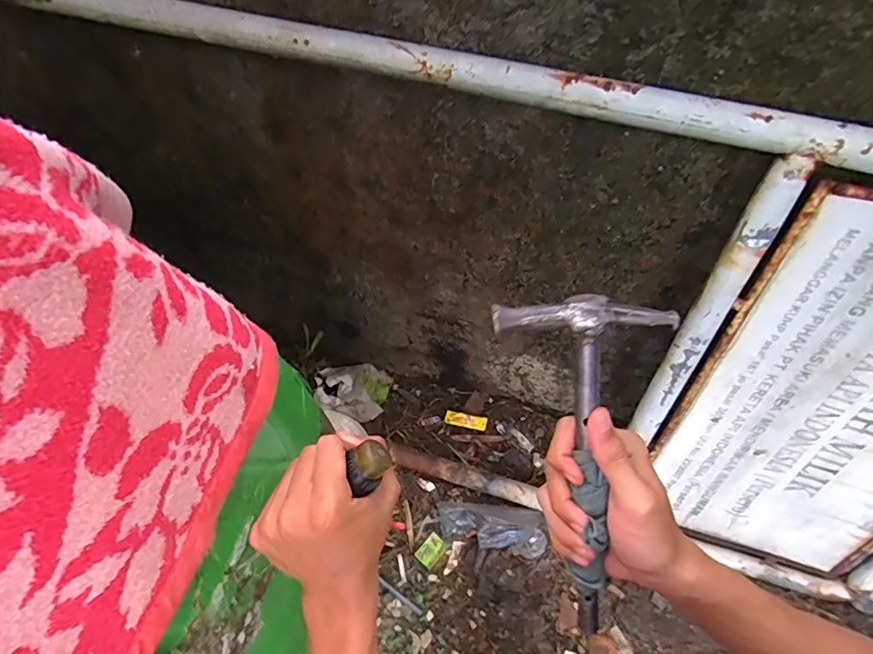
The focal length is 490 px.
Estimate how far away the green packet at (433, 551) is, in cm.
134.1
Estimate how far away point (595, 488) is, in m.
0.287
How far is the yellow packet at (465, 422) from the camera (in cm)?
151.4
